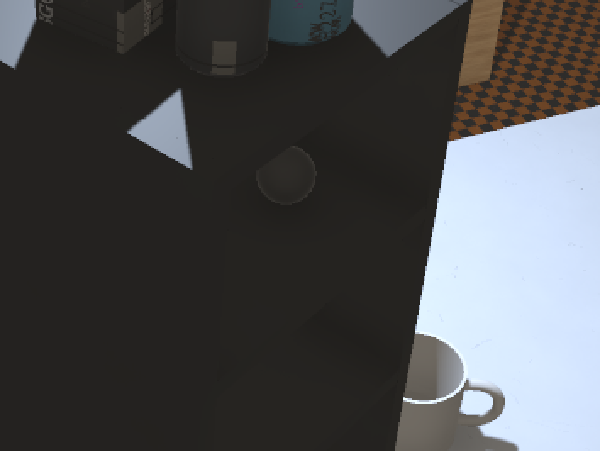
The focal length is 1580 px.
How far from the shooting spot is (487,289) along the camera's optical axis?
1.522 metres

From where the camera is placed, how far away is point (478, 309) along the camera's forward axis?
150.0cm

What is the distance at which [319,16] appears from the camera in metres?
0.909

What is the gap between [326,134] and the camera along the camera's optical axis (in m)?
1.108

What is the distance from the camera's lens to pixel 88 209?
0.908 m

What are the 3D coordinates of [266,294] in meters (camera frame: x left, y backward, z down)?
(0.021, -0.999, 0.043)

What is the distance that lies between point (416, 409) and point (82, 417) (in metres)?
0.364

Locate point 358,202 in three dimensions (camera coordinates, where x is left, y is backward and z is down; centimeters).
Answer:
(-4.0, -107.5, -1.6)

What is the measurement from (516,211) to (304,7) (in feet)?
2.474

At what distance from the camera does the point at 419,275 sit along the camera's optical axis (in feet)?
3.702

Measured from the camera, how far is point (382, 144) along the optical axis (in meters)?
1.078

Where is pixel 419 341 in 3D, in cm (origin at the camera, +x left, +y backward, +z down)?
(-10.3, -136.7, 10.0)

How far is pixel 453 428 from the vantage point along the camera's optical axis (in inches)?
53.03

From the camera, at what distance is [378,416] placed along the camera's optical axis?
122.7 cm
